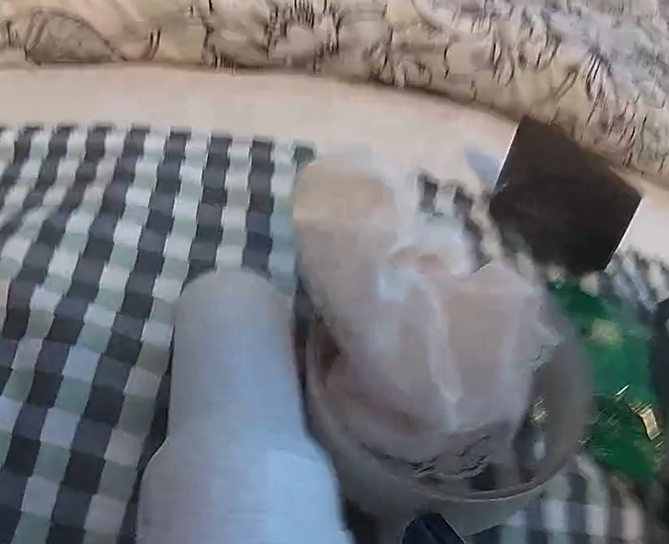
Query: Measure the small black box at (563, 206) to the green packet at (617, 378), straight line. No need to be exact.
Result: 3 inches
Query: In this picture, how far from the camera is the checked cloth at (68, 320)? No need to be exact.
Result: 5 inches
Query: Tell me how far into the scene the small black box at (563, 206) sits, measured from the camera. No need to be exact.
Result: 8 inches
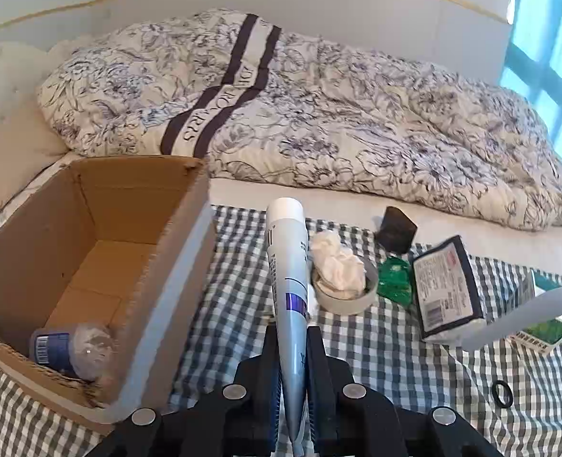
Query: Measure the green packet at (395, 280) to the tissue pack at (443, 292), straight line. No need to be exact.
Result: 3 inches
Query: In this picture, how far from the camera is the green packet at (395, 280)? No need to be exact.
Result: 14 inches
Query: Tell me how far into the scene the black block at (395, 229) sits, measured from the camera. No need to be exact.
Result: 17 inches
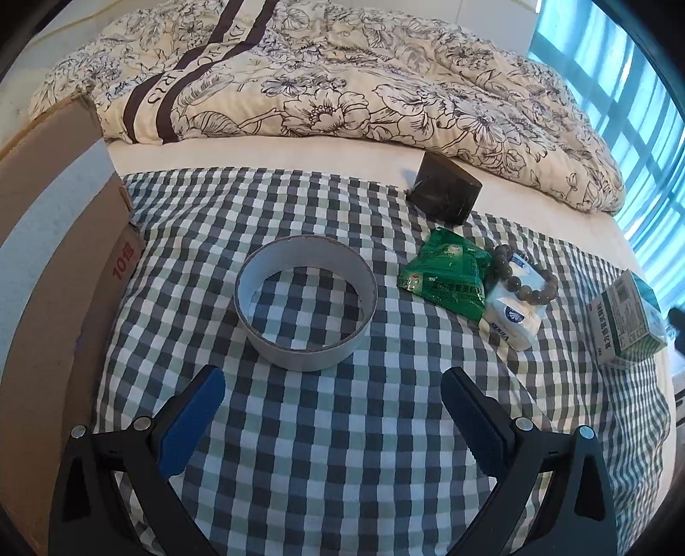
Query: Measure the green sachet at (445, 274) to the floral quilt at (343, 86), straight line. No need to be exact.
Result: 11 inches
Query: In this picture, how far from the camera is the floral quilt at (343, 86)? No need to be exact.
Result: 10 inches
Query: Tell me how far into the scene the dark box at (448, 193) sits, measured from the camera. No need to be exact.
Result: 8 inches
